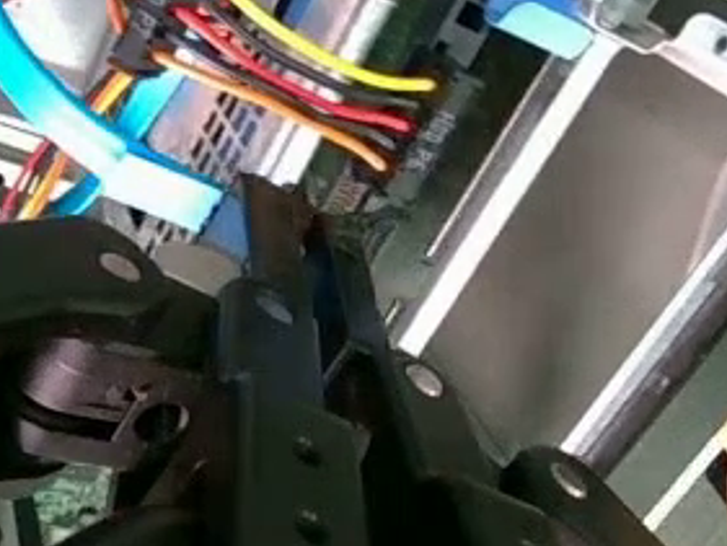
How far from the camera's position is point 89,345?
0.103 meters

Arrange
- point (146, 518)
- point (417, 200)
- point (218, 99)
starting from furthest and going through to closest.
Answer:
1. point (218, 99)
2. point (417, 200)
3. point (146, 518)

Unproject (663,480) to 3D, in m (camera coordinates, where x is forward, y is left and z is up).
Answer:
(0.223, -0.062, -0.043)

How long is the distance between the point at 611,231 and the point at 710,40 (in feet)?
0.239

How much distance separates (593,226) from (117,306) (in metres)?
0.175

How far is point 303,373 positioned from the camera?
0.108m

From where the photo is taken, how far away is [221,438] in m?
0.092

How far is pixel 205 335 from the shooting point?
11.6 centimetres

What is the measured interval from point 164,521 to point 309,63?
0.096m

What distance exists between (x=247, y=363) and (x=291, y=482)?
0.019 metres

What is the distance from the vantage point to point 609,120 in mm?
263

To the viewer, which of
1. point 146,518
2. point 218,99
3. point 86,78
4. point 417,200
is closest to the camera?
point 146,518

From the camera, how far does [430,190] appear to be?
0.186 meters

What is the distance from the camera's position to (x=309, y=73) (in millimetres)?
164

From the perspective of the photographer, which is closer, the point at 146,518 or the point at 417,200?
the point at 146,518

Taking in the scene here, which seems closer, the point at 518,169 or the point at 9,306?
the point at 9,306

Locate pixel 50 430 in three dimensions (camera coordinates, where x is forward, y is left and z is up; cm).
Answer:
(10.4, 3.3, -1.7)

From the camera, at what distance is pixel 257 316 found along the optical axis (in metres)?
0.117

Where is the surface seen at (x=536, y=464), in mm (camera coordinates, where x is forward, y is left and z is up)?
(124, -20, -23)

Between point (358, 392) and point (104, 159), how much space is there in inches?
2.07

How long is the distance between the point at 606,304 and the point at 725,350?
43 millimetres

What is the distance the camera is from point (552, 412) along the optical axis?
0.831ft
